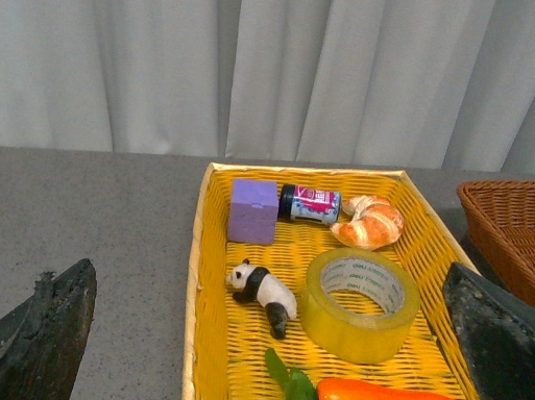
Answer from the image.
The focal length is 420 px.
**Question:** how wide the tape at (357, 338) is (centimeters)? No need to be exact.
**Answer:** 10

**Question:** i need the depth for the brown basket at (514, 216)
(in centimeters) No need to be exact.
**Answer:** 59

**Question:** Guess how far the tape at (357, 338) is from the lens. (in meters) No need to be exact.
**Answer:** 0.38

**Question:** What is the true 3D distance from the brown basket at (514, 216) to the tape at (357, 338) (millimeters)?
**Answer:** 373

